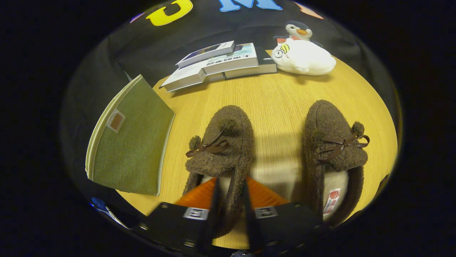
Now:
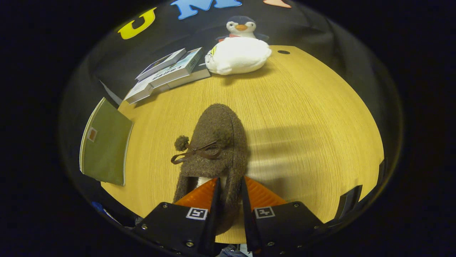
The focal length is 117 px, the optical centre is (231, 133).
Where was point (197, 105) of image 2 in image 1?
[277, 99]
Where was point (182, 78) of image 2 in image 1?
[246, 69]
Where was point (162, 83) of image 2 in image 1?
[219, 71]
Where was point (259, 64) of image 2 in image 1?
[330, 70]
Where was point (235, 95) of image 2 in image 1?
[315, 95]
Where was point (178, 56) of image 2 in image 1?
[232, 47]
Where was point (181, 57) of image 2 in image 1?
[234, 48]
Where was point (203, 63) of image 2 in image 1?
[269, 58]
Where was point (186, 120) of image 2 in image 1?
[268, 115]
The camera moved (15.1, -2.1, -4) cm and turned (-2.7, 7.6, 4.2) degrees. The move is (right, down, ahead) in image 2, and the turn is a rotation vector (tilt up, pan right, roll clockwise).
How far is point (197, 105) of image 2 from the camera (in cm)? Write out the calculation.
Match in image 1: (277, 99)
Lens distortion: too large to triangulate
Estimated depth ≈ 28.3 cm
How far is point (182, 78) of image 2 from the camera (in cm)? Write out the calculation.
Match in image 1: (246, 69)
Lens distortion: too large to triangulate
Estimated depth ≈ 31.6 cm
